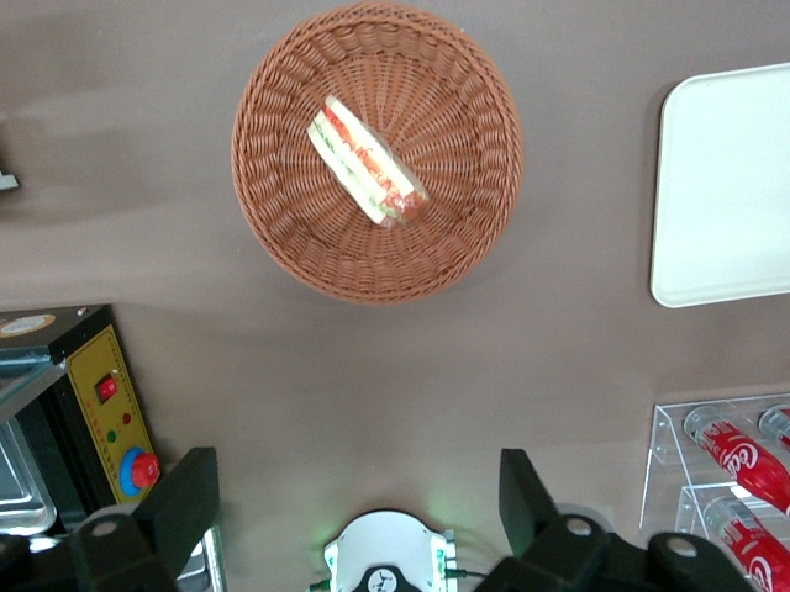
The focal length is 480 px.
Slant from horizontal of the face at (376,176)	42°
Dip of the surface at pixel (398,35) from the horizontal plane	66°
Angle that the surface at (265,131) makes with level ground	60°
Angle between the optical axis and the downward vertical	21°
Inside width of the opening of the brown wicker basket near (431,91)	271 millimeters
